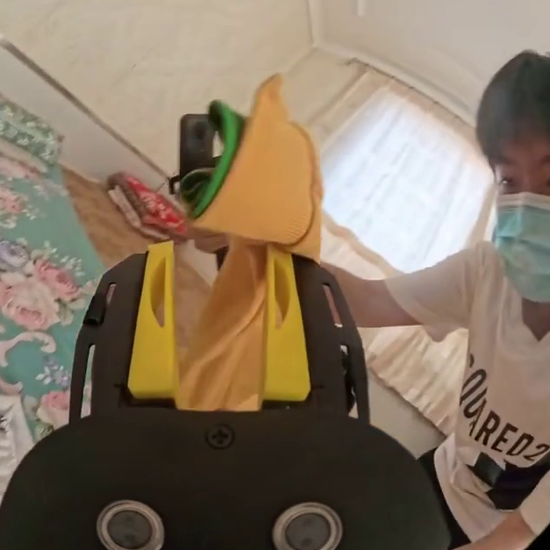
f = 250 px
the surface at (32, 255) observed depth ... 45.0 cm
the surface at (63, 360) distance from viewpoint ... 36.3 cm
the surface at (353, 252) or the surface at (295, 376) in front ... The surface at (295, 376)
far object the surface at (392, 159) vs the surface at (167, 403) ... The surface at (392, 159)
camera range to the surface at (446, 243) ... 160.9 cm
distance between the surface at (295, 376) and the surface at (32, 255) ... 76.3 cm
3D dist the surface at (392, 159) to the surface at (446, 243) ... 76.6 cm
